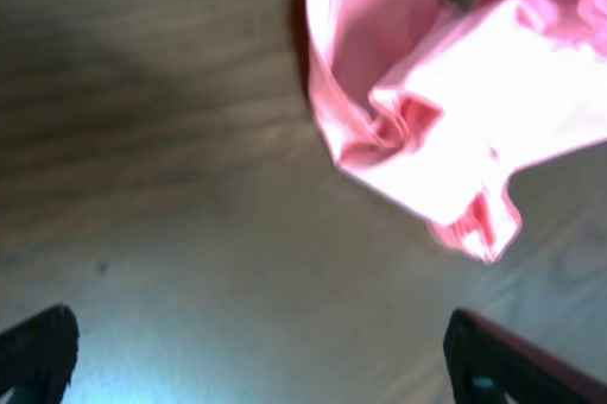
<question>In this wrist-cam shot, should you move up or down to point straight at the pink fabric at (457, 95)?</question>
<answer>up</answer>
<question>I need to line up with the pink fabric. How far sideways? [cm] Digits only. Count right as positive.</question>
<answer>+11.0</answer>
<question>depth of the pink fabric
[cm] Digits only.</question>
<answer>20.8</answer>
